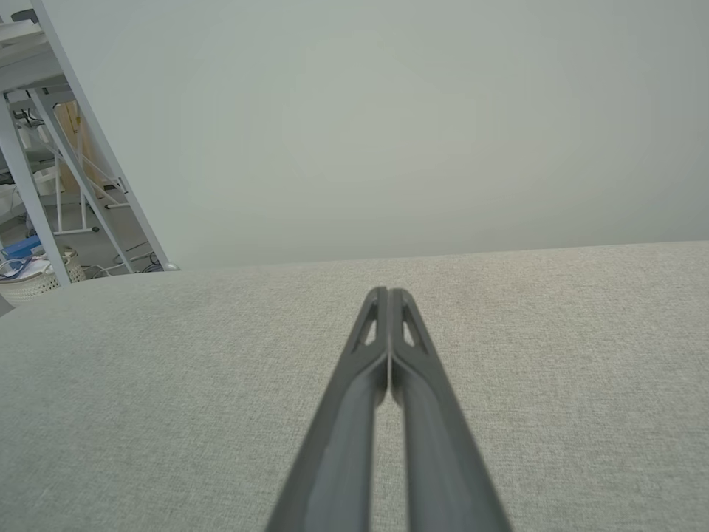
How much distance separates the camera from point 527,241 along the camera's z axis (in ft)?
2.034

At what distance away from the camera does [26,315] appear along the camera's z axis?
1.691ft

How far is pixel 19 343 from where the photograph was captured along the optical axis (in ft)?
1.435

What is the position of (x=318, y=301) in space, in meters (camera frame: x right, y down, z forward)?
(-0.037, 0.037, 0.380)

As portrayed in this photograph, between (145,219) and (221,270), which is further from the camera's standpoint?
(145,219)

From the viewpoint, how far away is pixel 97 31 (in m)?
0.623

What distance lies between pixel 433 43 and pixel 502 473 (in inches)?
20.98

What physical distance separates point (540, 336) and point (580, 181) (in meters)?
0.391

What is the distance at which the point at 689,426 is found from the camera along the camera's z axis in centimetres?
19.3

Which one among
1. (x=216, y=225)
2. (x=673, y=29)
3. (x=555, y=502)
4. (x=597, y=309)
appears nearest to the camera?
(x=555, y=502)

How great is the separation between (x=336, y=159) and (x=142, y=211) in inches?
18.87

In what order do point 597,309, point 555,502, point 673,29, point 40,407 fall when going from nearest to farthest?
point 555,502, point 597,309, point 40,407, point 673,29

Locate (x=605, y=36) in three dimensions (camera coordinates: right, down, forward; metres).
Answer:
(0.333, -0.304, 0.446)

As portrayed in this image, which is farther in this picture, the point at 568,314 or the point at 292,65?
the point at 292,65

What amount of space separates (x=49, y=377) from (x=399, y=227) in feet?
1.726

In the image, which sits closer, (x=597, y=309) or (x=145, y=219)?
(x=597, y=309)

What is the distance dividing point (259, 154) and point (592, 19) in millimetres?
547

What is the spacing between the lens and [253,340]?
0.342m

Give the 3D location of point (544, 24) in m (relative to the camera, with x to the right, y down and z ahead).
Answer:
(0.254, -0.323, 0.458)

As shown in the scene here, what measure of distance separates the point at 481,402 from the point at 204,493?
18.3 centimetres

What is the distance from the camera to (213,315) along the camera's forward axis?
1.299 feet

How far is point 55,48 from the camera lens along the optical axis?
658 mm

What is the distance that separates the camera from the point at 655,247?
1.235 ft
